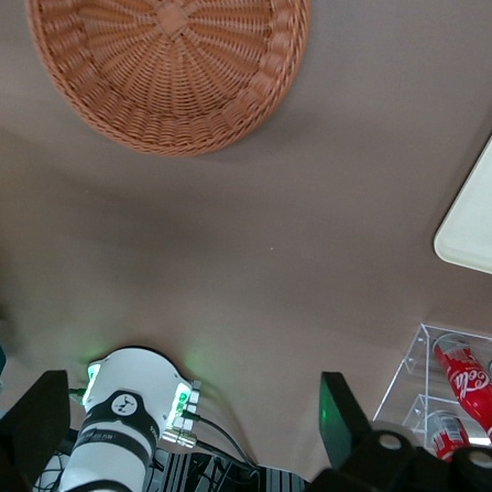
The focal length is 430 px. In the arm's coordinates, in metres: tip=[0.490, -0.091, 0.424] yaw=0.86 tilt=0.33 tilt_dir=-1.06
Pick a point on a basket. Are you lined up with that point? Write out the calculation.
Basket: pixel (167, 55)
Spot straight below the gripper: (256, 129)
Offset right in the image: about -0.104 m
Offset up in the image: about 0.087 m
Image right, in the arm's axes = (cos(yaw), sin(yaw)) = (cos(0.86), sin(0.86)) = (0.652, 0.758)
Image up, in the arm's axes = (-sin(yaw), cos(yaw)) = (-0.758, 0.652)
Move = offset right * image right + offset up * image up = -0.104 * (0.652, 0.758) + 0.087 * (-0.758, 0.652) = (-0.134, -0.022) m
New position = tip + move = (0.490, -0.091) + (-0.134, -0.022) = (0.356, -0.113) m
Distance to move = sqrt((-0.134)^2 + (-0.022)^2) = 0.136 m
Lined up (within 0.02 m)? 0.136 >= 0.02, so no
